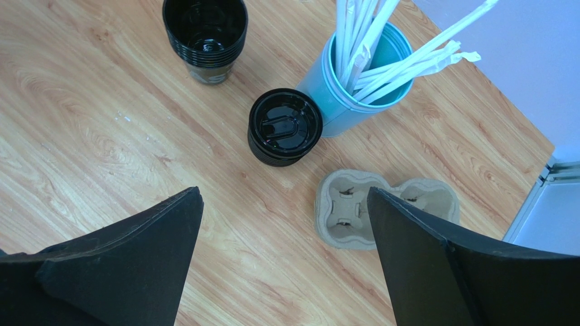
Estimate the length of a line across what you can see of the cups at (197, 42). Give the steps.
Actual size ≈ 7.7 cm
Edge pixels: (169, 42), (244, 42)
Size in the image = 244 - 169 = 75 px
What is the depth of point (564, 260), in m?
0.045
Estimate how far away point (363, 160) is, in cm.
46.9
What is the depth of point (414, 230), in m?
0.098
